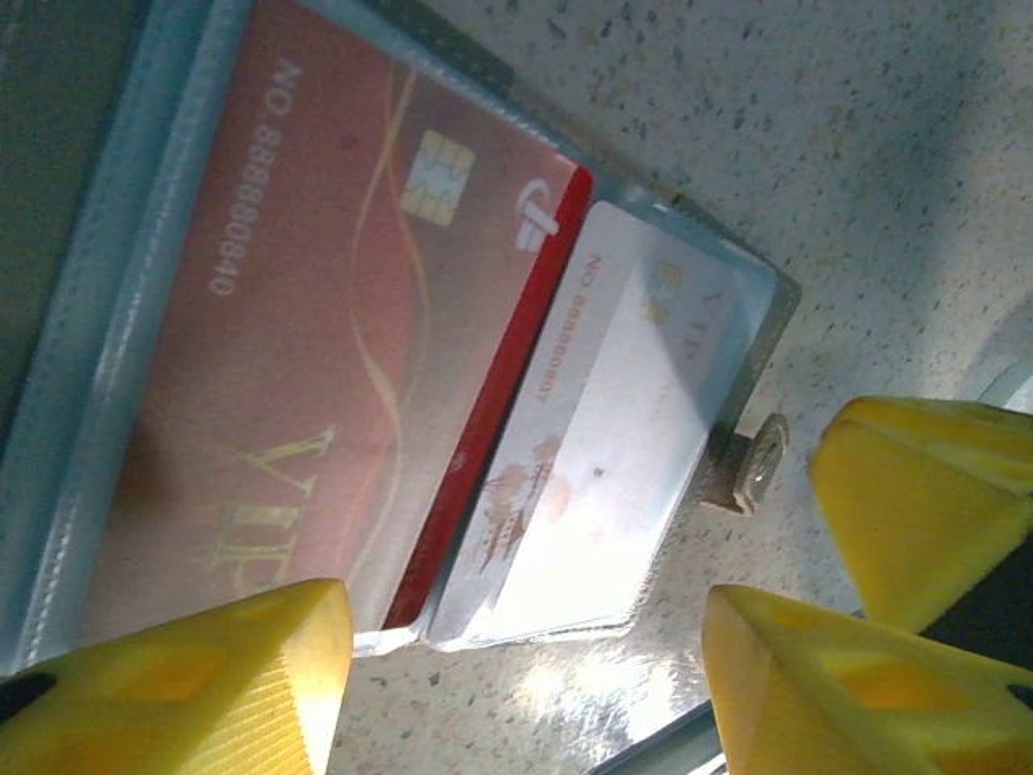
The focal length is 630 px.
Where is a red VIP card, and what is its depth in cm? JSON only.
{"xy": [381, 233], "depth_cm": 8.3}
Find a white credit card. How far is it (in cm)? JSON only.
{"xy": [618, 399], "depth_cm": 12.3}
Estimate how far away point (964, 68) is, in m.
0.176
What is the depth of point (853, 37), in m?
0.143
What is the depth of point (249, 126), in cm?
7.0
